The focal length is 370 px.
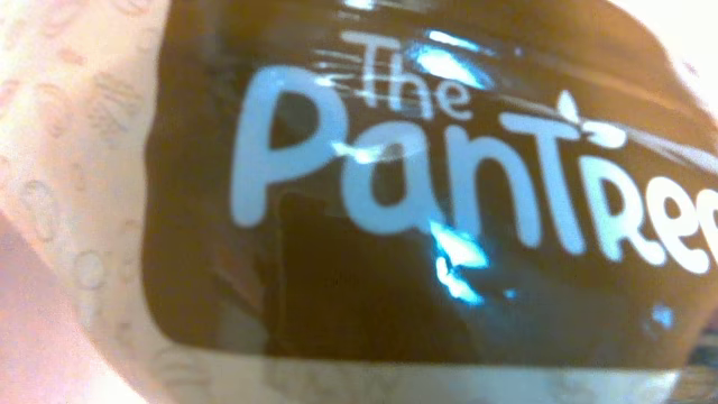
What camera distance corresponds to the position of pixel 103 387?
0.33 metres

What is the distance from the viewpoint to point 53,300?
33.0 centimetres

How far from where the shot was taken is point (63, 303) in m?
0.33

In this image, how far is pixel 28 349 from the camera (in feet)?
1.04

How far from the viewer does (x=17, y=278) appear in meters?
0.33

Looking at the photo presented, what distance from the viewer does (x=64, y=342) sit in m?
0.33
